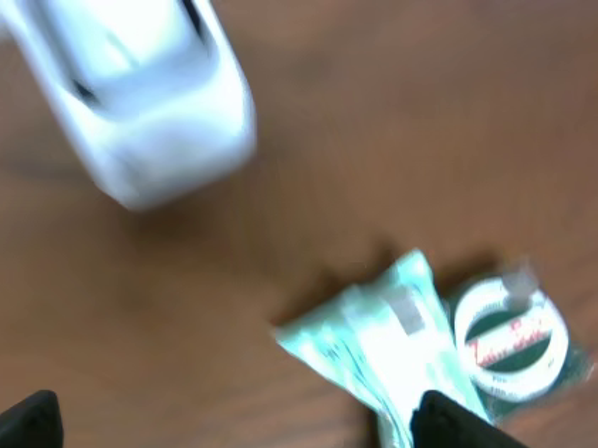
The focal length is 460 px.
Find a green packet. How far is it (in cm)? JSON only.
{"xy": [524, 360], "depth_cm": 21.1}
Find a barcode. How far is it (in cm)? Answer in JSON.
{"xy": [398, 297], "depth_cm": 20.6}
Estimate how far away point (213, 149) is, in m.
0.257
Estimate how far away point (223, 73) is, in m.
0.213
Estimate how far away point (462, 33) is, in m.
0.281
